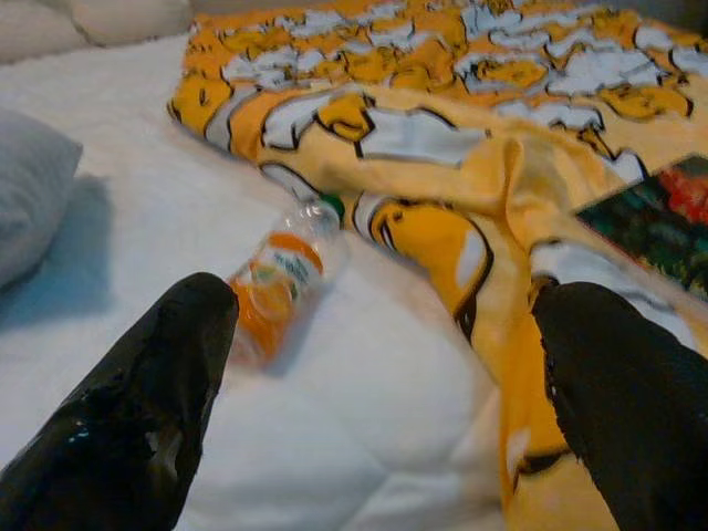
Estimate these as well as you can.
- If you measured straight from point (362, 54) to point (472, 206) with a ruler, what would you get?
[A] 27.7 centimeters
[B] 13.0 centimeters
[C] 59.4 centimeters
- [C]
- point (362, 54) further from lens than point (279, 200)
[A] No
[B] Yes
- [B]
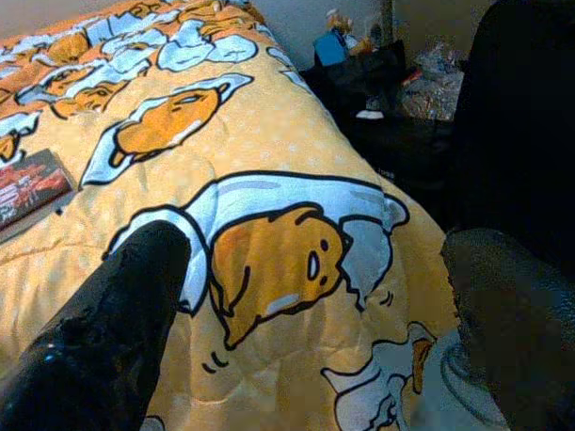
- If you measured straight from point (296, 224) to point (54, 272) with a ruler, what would you get?
[A] 23.2 centimeters
[B] 12.8 centimeters
- [A]
- point (242, 160) further from lens than point (15, 54)
[A] No
[B] Yes
- [A]
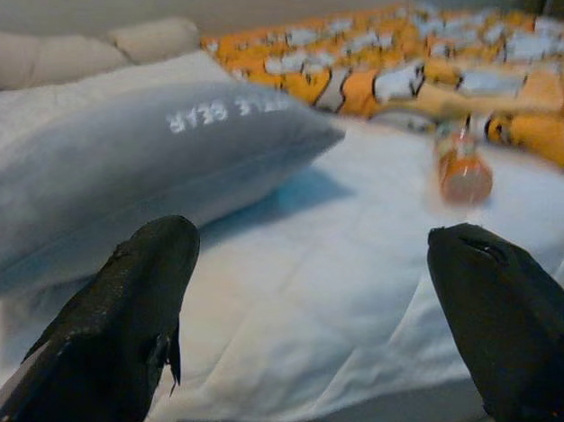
- If you measured straight from point (379, 103) to point (404, 237) with a ruler, what would you get?
[A] 18.0 centimeters
[B] 29.1 centimeters
- [B]
- point (540, 42) further from lens than point (420, 296)
[A] No
[B] Yes
- [B]
